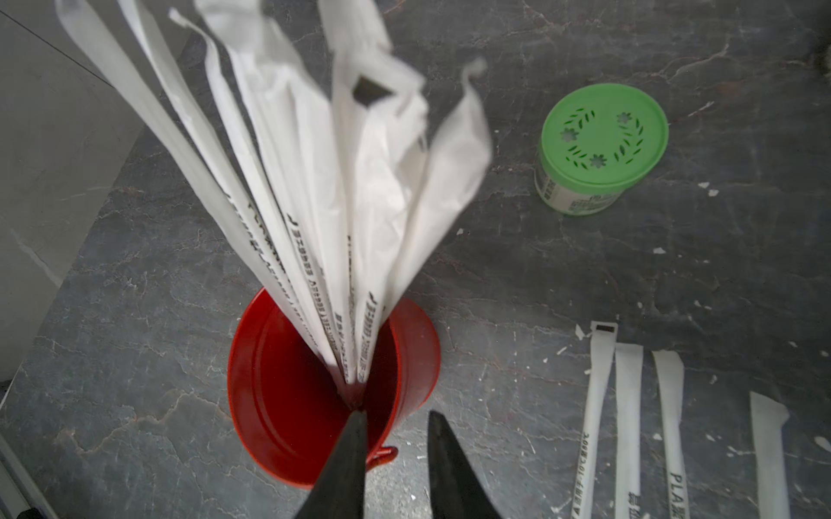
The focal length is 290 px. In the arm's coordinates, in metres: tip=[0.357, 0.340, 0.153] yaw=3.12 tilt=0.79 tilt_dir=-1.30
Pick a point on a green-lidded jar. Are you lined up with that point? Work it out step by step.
Green-lidded jar: at (603, 135)
Spot straight below the gripper: (452, 382)
Offset right in the picture ≈ 0.108 m
Offset up in the picture ≈ 0.143 m
Picture right, in the arm's axes = (cos(yaw), sin(yaw)) = (cos(3.12), sin(3.12)) = (-1.000, 0.022)
Picture up, in the arm's axes = (-sin(yaw), cos(yaw)) = (-0.022, -1.000)
Move = offset right × picture right + offset up × picture up = 0.108 × (-1.000, 0.022) + 0.143 × (-0.022, -1.000) = (-0.111, -0.141) m
Goal = tip + move = (0.357, 0.340) + (-0.111, -0.141) = (0.246, 0.199) m
Length of the move = √((-0.111)² + (-0.141)²) = 0.179 m
Lined up (within 0.02 m)? 0.179 ≥ 0.02, so no
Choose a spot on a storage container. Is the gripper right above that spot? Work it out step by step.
Storage container: at (269, 404)
Spot straight below the gripper: (452, 382)
Offset right in the picture ≈ -0.088 m
Offset up in the picture ≈ -0.005 m
Picture right, in the arm's axes = (cos(yaw), sin(yaw)) = (cos(3.12), sin(3.12)) = (-1.000, 0.022)
Picture up, in the arm's axes = (-sin(yaw), cos(yaw)) = (-0.022, -1.000)
Move = offset right × picture right + offset up × picture up = -0.088 × (-1.000, 0.022) + (-0.005) × (-0.022, -1.000) = (0.088, 0.003) m
Goal = tip + move = (0.357, 0.340) + (0.088, 0.003) = (0.445, 0.343) m
Length of the move = √(0.088² + 0.003²) = 0.088 m
Lined up (within 0.02 m)? 0.088 ≥ 0.02, so no
